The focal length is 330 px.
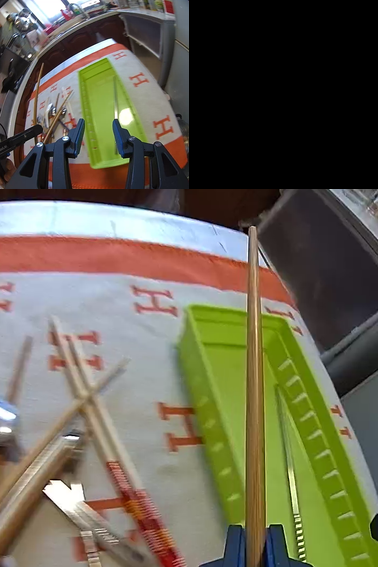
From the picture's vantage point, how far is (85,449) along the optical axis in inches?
9.13

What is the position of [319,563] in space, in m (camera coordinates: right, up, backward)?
(0.110, -0.159, -0.235)

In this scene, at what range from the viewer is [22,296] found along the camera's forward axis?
29.4cm

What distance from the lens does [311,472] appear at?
29.1 cm

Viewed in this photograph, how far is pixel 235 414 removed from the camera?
0.30 metres

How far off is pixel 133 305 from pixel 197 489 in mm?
197

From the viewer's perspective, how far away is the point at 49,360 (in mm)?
264

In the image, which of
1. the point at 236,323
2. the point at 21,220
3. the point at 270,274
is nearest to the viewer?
the point at 236,323

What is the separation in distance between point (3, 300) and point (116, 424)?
17.6 cm

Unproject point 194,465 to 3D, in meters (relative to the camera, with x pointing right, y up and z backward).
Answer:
(0.004, -0.069, -0.255)

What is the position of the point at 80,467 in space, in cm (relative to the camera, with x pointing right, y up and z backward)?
(-8.0, -6.0, -22.3)

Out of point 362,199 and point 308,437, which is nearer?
point 308,437

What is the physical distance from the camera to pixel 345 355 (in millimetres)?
723

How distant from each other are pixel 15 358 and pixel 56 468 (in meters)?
0.11

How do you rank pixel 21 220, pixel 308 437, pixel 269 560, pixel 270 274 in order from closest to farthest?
pixel 269 560
pixel 308 437
pixel 21 220
pixel 270 274

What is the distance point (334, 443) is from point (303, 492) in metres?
0.05

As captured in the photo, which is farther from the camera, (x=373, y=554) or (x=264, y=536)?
(x=373, y=554)

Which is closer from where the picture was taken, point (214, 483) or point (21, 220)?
point (214, 483)

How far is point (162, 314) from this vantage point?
0.34 metres

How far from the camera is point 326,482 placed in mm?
277

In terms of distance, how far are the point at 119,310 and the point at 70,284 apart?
0.06m

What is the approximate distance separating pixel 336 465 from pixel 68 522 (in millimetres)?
231

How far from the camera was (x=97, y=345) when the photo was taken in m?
0.29
